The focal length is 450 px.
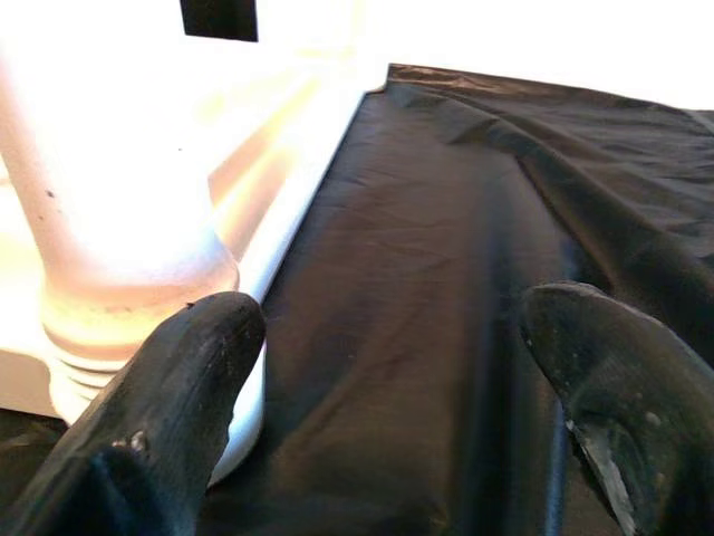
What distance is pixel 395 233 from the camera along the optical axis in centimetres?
25.8

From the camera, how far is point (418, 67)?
0.586 meters

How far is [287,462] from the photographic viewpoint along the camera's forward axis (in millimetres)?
136

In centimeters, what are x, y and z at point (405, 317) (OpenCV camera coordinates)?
(2.1, 2.4, 19.8)

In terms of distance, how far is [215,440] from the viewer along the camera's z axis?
0.076 meters

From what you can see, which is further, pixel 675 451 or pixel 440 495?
pixel 440 495

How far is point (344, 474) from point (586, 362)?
86mm

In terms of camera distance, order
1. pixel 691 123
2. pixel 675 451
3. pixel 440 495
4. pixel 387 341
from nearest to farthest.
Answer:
1. pixel 675 451
2. pixel 440 495
3. pixel 387 341
4. pixel 691 123

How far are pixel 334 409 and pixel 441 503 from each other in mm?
44

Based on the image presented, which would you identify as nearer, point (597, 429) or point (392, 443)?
point (597, 429)

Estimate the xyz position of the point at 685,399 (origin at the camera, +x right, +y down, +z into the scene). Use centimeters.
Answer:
(4.4, 1.8, 6.1)

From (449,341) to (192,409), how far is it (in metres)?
0.135

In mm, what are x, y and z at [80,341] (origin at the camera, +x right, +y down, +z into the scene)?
(-60, 17, 98)

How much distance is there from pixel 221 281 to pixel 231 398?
39mm

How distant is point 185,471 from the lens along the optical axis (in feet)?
0.214

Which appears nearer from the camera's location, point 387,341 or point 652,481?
point 652,481

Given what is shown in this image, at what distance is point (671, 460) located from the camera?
0.201 feet

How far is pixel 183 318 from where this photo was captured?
3.09 inches

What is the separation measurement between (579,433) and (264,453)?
3.66 inches

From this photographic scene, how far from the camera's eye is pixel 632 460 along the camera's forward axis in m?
0.068

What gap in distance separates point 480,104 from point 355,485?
45.7cm

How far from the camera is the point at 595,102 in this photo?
0.537 meters

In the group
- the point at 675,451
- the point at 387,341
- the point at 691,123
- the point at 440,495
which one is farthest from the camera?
the point at 691,123
